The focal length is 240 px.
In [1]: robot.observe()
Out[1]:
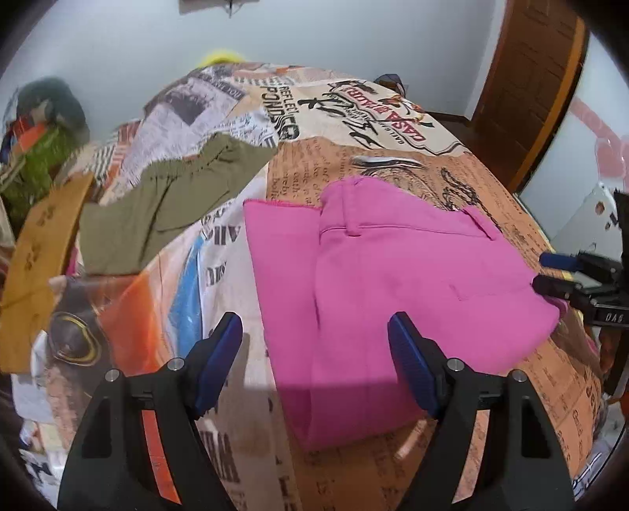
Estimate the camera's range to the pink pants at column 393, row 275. approximately 14 centimeters
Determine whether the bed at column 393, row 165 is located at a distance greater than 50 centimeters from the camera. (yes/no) no
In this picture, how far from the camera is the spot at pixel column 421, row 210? approximately 18 centimeters
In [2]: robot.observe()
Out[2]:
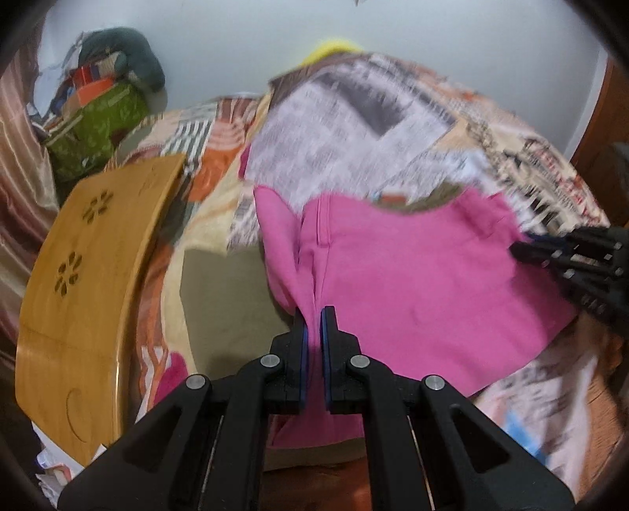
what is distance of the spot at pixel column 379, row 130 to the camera approximately 29 centimeters
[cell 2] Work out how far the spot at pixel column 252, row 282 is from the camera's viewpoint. approximately 18 centimeters
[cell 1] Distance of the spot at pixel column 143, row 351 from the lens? approximately 18 centimeters
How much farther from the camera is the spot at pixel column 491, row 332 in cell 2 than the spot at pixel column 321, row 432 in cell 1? 4 centimeters
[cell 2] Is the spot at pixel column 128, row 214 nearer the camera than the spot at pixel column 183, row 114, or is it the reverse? the spot at pixel column 128, row 214
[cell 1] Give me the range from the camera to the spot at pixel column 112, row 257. approximately 23 centimeters
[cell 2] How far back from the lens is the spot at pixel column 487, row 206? approximately 18 centimeters
